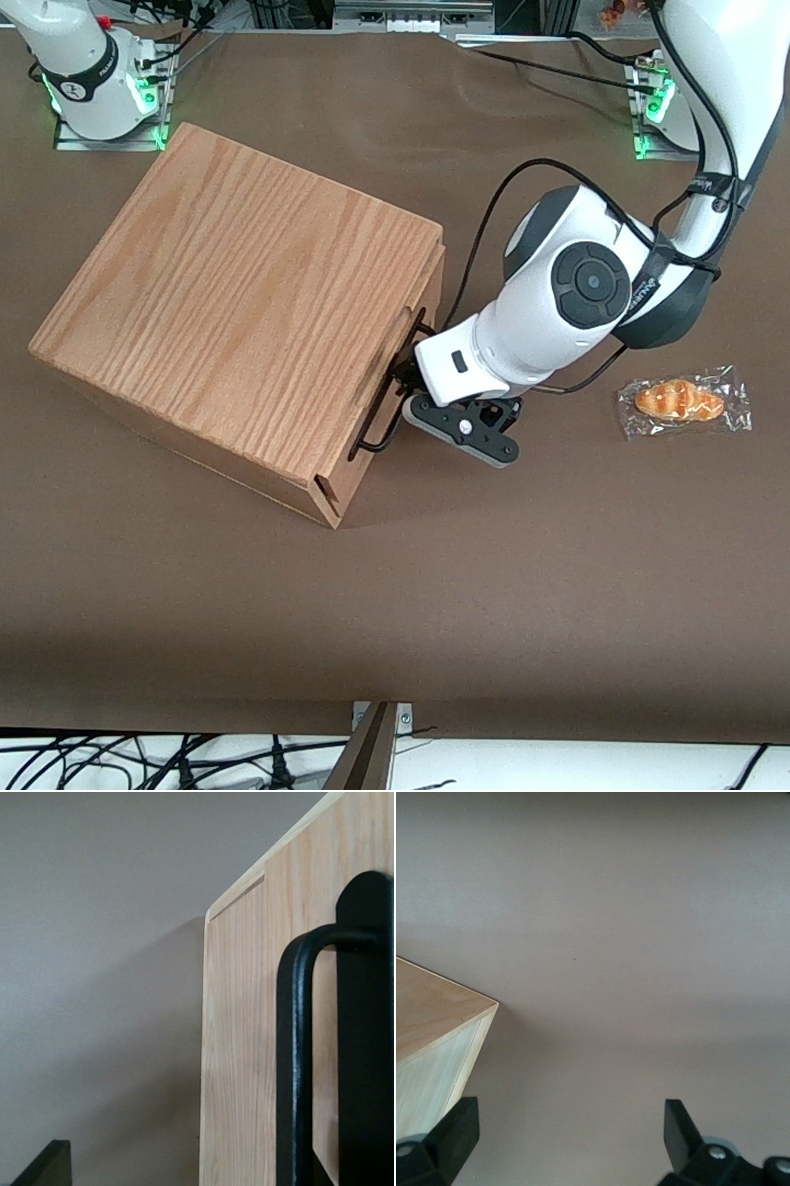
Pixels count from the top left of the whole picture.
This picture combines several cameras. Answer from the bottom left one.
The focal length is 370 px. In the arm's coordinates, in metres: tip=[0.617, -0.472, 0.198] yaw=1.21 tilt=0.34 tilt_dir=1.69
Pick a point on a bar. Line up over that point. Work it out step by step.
Bar: at (295, 1091)
Going straight down, the gripper lands at: (130, 1068)
Error right in the picture ≈ 0.020 m
Error up in the picture ≈ 0.030 m (measured parallel to the ground, though from here the point appears below the landing spot)
Picture right, in the arm's axes = (cos(yaw), sin(yaw)) = (cos(1.21), sin(1.21)) = (0.353, 0.936)
Picture up, in the arm's axes = (-sin(yaw), cos(yaw)) = (-0.936, 0.353)
Move = error right × picture right + error up × picture up = 0.020 × (0.353, 0.936) + 0.030 × (-0.936, 0.353) = (-0.021, 0.029) m
Goal = tip + move = (0.617, -0.472) + (-0.021, 0.029) = (0.596, -0.443) m
Distance to move = √((-0.021)² + 0.029²) = 0.036 m
Lined up already (within 0.02 m)? 0.036 ≥ 0.02, so no
